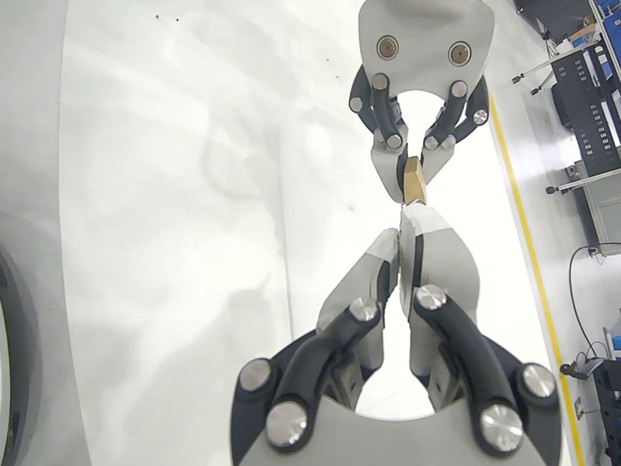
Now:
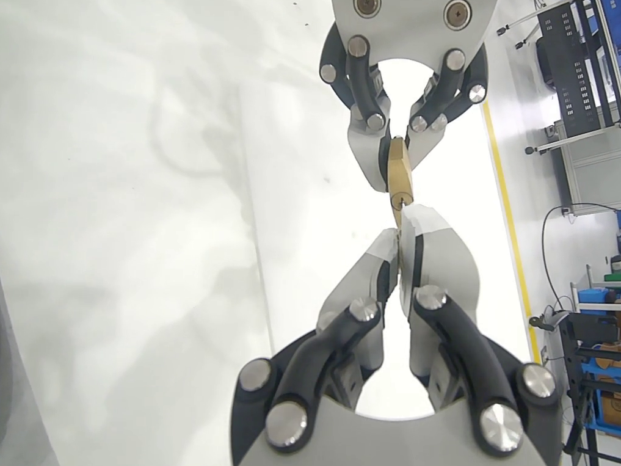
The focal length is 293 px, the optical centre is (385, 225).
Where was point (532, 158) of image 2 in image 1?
[553, 198]
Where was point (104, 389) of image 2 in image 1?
[138, 388]
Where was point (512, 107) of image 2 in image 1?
[531, 149]
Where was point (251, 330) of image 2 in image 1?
[277, 342]
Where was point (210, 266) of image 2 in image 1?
[243, 280]
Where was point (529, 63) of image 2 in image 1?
[546, 107]
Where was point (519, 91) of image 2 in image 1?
[537, 134]
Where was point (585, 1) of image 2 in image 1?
[597, 48]
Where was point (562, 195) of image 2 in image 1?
[588, 235]
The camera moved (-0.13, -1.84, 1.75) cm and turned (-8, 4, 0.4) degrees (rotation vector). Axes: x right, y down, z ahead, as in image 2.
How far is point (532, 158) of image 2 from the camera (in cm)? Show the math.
Same point in image 1: (553, 198)
Lens distortion: small
With the camera's turn undone = (553, 198) rotated by (8, -4, -0.4) degrees = (530, 157)
Parallax in x = 530 - 532 = -2 px, too small to triangulate
Depth by eye ≈ 266.9 cm
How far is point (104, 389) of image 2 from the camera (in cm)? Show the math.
Same point in image 1: (138, 388)
Lens distortion: too large to triangulate
Depth by eye ≈ 16.9 cm
